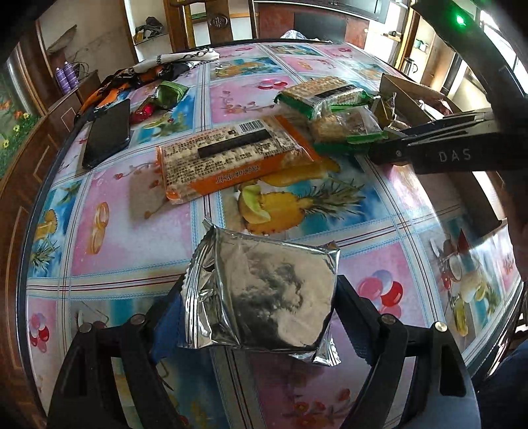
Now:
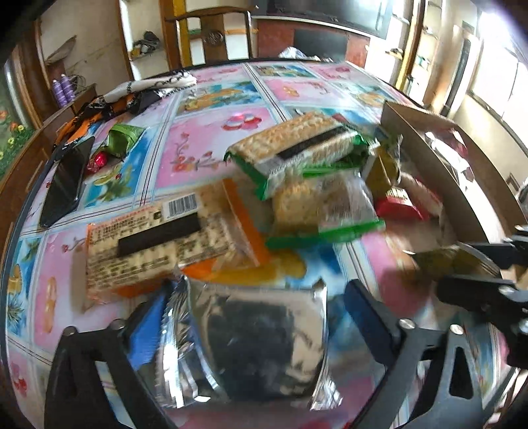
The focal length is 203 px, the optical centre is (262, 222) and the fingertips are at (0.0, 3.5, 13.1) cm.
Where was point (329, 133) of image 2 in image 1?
[345, 87]
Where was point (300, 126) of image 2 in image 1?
[324, 83]
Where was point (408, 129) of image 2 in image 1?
[402, 94]
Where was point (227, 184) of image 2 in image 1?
[277, 117]
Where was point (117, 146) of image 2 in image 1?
[164, 99]
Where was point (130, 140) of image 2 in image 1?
[179, 93]
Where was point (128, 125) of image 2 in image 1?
[175, 83]
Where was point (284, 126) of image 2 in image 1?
[313, 82]
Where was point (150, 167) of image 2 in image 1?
[202, 111]
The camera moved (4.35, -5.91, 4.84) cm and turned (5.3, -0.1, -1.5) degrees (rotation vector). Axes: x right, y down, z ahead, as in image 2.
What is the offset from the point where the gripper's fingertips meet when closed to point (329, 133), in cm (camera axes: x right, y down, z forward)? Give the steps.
Match in image 1: (345, 87)
Lens distortion: too large to triangulate
Depth ≈ 13.7 cm
Right of the camera ≈ 5.0 cm
Down from the camera ≈ -6.7 cm
From the fingertips = (right, down, depth) - fingertips = (5.0, -6.7, 13.7) - (0.0, 3.5, 13.1) = (5.0, -10.2, 0.6) cm
If I closed now, would that point be between the fingertips? no
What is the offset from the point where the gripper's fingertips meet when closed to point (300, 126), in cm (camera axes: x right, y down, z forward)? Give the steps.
Match in image 1: (324, 83)
Lens distortion: too large to triangulate
Depth ≈ 14.4 cm
Right of the camera ≈ 2.9 cm
Down from the camera ≈ -7.4 cm
From the fingertips = (right, down, depth) - fingertips = (2.9, -7.4, 14.4) - (0.0, 3.5, 13.1) = (2.9, -10.9, 1.3) cm
If I closed now, would that point be between the fingertips? no
